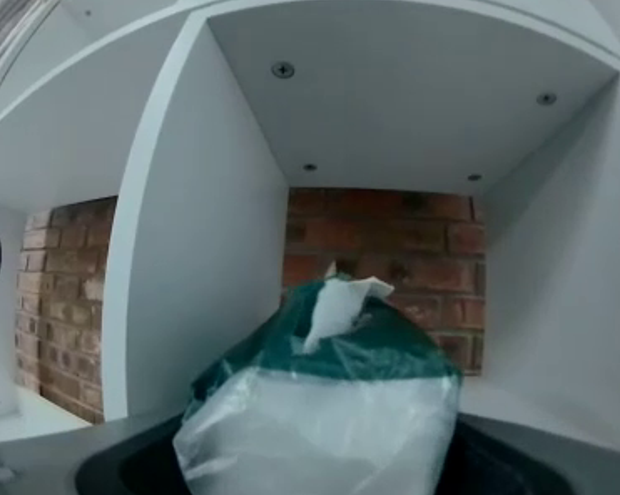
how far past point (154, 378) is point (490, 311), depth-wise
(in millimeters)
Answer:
Point (490, 311) sits 164 millimetres further back.
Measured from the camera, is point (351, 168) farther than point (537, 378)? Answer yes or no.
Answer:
yes
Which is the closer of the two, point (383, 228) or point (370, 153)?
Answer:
Point (370, 153) is closer to the camera.
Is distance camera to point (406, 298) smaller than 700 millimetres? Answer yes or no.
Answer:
yes
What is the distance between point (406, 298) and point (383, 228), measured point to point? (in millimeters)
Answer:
approx 121 millimetres
